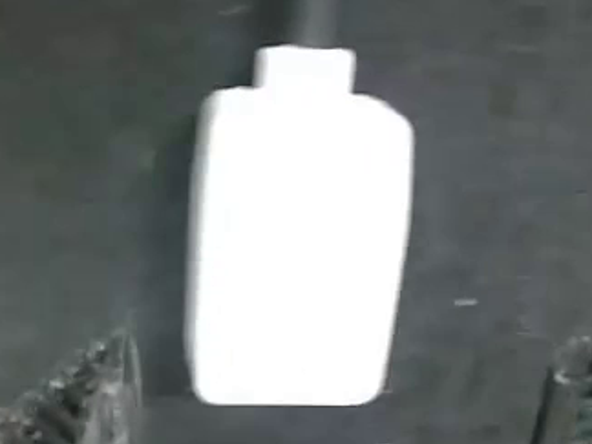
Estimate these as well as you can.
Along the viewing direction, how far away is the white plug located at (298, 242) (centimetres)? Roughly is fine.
Close to 13 cm.
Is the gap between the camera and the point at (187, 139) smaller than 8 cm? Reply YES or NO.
NO.
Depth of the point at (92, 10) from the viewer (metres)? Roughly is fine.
I'd estimate 0.12 m.
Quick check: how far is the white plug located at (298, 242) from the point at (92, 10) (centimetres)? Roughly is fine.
Straight line: 5 cm.
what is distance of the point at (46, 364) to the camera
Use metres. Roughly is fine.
The depth is 0.14 m.
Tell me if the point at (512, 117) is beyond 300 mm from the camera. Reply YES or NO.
NO.
